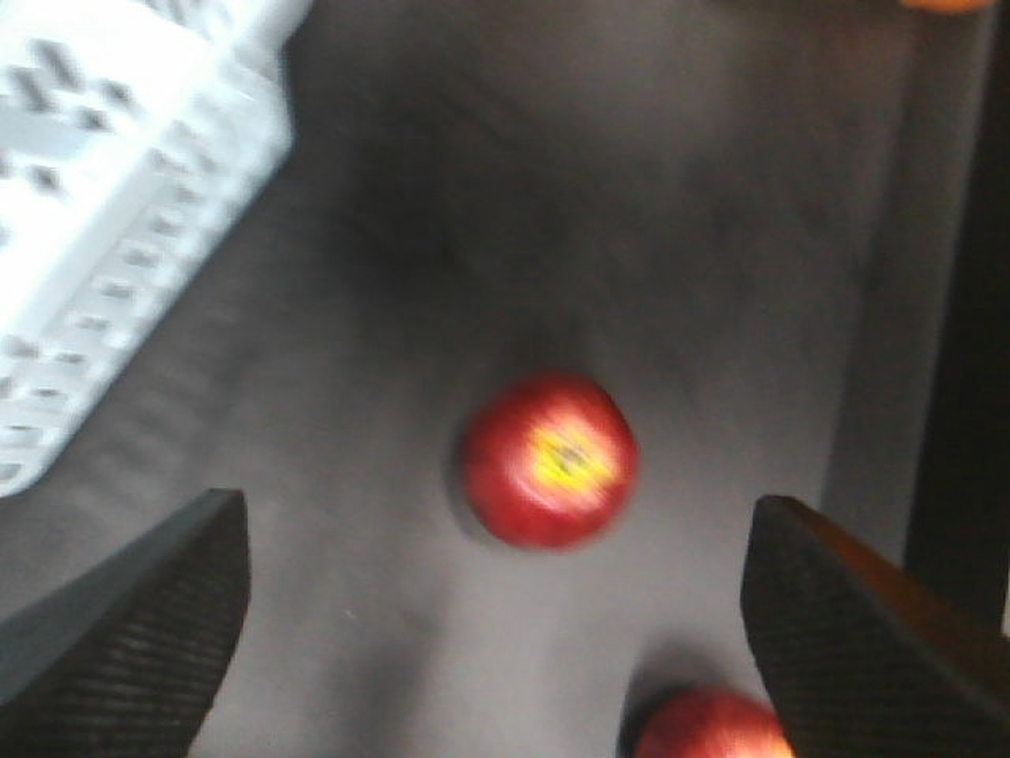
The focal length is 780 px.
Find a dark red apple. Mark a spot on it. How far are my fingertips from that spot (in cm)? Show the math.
Where the fingertips would meet: at (507, 546), depth ≈ 12.0 cm
Dark red apple: at (548, 450), depth ≈ 30.6 cm
Forward = object depth - fingertip depth = 30.6 - 12.0 = 18.6 cm
Right of the fingertips ≈ 1.6 cm
Down from the fingertips ≈ 0.9 cm
Total distance = √(forward² + right² + down²) = √(18.6² + 1.6² + 0.9²) = 18.7 cm
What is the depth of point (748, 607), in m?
0.120
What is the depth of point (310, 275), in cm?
38.2
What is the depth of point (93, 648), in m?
0.076
